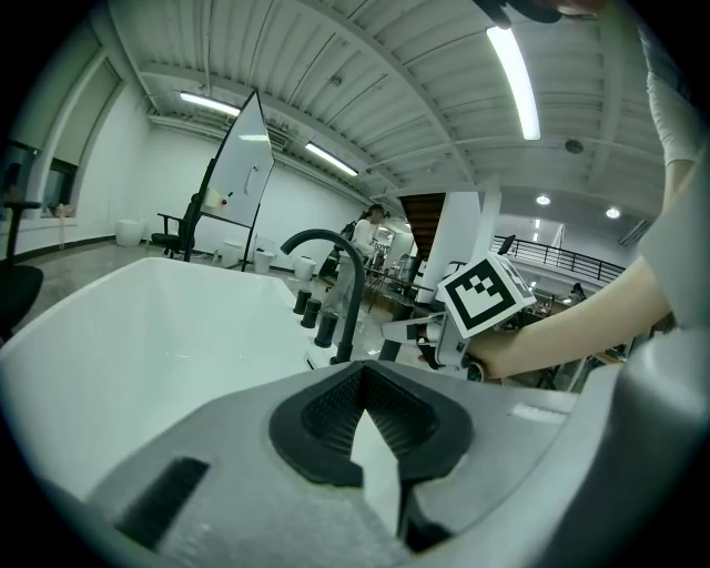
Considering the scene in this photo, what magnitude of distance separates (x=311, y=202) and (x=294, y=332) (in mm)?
4280

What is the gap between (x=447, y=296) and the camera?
6.59 inches

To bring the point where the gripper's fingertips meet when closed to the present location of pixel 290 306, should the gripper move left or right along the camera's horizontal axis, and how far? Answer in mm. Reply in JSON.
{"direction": "left", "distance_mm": 277}

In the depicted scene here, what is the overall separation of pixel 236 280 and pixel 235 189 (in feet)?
2.787

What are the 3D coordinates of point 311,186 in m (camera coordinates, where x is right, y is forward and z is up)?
(-1.258, 3.863, 2.422)

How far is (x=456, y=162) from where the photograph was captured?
7.347 feet

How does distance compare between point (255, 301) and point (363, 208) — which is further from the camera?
point (363, 208)

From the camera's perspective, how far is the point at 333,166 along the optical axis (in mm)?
3628

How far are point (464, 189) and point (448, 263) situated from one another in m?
1.435

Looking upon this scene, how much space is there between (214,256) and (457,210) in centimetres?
482.8

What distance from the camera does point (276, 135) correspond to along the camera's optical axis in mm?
2393

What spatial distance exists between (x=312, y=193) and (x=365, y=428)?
4.647m

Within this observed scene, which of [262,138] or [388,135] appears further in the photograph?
[388,135]

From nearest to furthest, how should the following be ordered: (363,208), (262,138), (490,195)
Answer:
(262,138) → (490,195) → (363,208)

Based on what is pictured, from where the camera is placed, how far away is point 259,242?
3315mm

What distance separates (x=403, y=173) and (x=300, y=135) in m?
2.270

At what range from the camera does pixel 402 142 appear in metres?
2.256

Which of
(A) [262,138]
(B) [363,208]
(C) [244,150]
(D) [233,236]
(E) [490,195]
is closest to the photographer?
(C) [244,150]

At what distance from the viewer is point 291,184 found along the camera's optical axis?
3.566 meters

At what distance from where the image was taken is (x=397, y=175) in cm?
335.7

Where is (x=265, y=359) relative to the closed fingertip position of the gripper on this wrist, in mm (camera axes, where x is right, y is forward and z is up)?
(-224, 223, -126)

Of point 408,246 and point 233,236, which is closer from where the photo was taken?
point 233,236

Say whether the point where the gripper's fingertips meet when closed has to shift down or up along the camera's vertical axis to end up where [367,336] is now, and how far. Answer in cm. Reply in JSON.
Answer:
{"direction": "down", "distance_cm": 60.3}

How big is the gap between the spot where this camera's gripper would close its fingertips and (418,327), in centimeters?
12.1

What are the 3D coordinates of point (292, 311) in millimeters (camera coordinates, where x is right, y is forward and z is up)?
(-249, 582, -109)

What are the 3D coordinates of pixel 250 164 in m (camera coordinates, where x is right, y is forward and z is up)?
(-0.939, 1.104, 0.997)

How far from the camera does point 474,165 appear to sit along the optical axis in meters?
2.131
